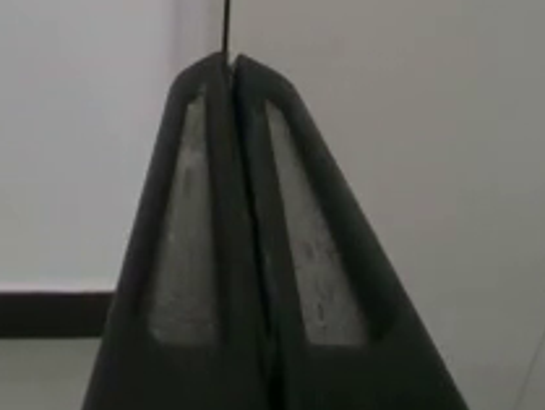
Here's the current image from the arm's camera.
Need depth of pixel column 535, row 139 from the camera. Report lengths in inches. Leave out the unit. 17.5
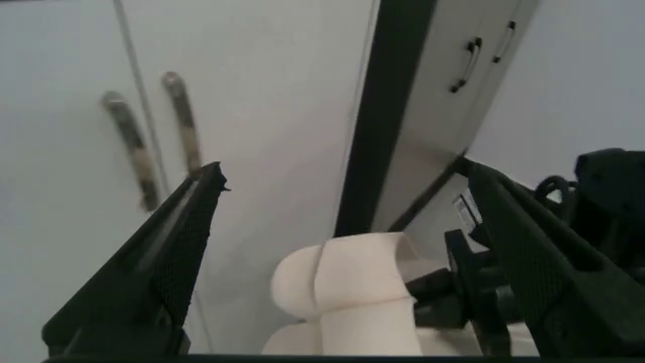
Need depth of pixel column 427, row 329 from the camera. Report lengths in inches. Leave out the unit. 11.5
